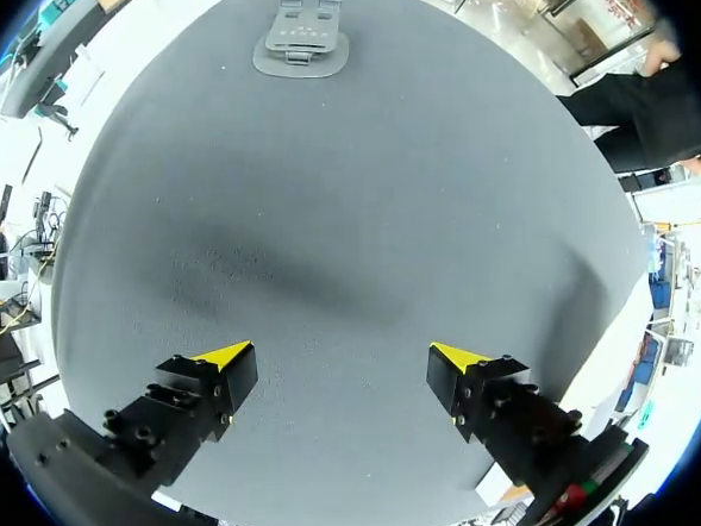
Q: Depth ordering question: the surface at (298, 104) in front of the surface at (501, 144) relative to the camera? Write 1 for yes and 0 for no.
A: 1
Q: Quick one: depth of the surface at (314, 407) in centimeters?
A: 16.0 cm
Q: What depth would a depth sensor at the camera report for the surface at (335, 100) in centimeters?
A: 16.4 cm
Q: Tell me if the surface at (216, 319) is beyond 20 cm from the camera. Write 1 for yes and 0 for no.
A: 0
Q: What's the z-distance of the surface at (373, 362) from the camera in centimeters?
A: 16.7 cm
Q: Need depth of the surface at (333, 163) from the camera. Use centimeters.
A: 16.3 cm
